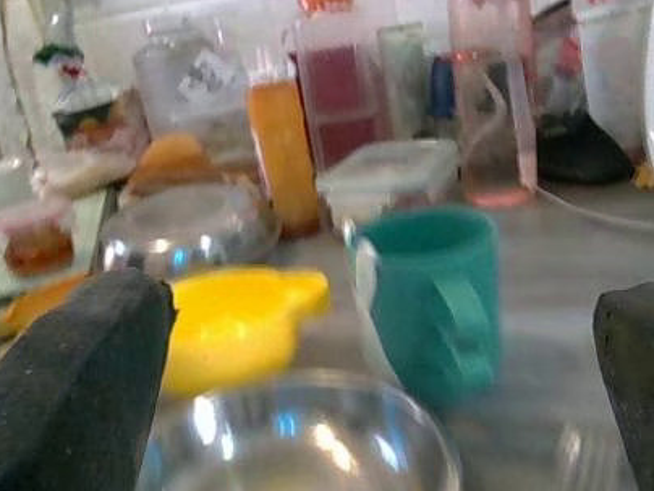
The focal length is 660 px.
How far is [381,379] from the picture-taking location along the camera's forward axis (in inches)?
14.17

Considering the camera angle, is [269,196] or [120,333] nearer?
[120,333]

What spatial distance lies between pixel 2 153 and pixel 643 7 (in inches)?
42.03

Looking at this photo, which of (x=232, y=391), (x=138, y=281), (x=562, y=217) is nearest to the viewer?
(x=138, y=281)

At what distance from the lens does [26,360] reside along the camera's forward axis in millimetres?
68

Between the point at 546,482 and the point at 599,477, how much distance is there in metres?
0.023

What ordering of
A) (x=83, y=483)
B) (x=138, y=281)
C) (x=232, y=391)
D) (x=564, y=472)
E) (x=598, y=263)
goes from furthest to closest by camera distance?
1. (x=598, y=263)
2. (x=232, y=391)
3. (x=564, y=472)
4. (x=138, y=281)
5. (x=83, y=483)

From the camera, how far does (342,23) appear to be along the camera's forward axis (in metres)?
0.727

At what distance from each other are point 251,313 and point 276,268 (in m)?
0.160

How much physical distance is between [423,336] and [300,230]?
1.132ft

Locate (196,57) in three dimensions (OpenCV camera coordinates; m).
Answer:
(-0.186, -0.267, 0.934)

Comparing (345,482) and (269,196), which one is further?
(269,196)

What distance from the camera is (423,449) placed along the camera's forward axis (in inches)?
11.38

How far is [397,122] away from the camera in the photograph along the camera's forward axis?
2.700 ft

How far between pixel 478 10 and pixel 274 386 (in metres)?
0.422

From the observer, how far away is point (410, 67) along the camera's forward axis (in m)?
0.804

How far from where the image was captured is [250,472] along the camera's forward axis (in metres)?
0.319

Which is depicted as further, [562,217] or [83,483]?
[562,217]

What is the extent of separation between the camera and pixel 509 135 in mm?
646

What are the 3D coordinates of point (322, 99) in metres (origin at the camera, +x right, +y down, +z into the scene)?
(-0.006, -0.167, 0.755)

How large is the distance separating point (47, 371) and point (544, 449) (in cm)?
28.8

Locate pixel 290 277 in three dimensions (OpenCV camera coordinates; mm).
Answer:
(-24, 20, 422)

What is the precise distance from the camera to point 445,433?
28.7 cm
